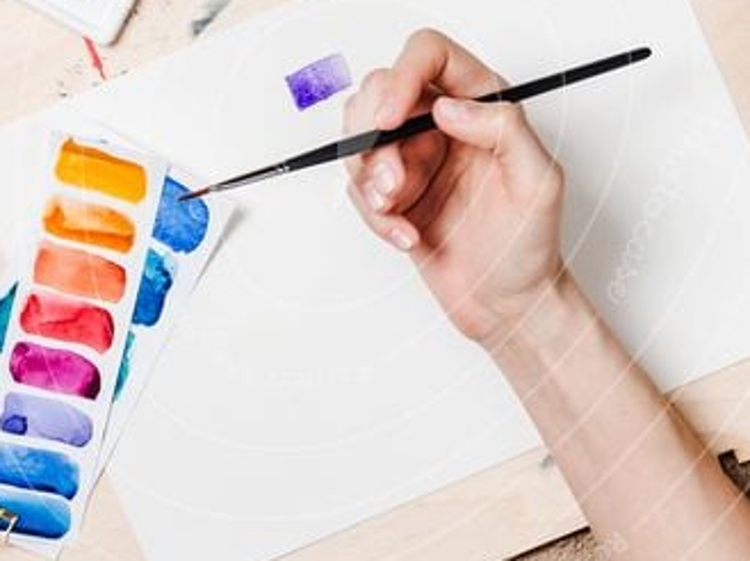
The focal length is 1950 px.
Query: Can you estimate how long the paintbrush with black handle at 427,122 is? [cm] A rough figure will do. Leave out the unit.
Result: 20
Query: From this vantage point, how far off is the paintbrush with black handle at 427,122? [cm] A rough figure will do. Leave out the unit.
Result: 79
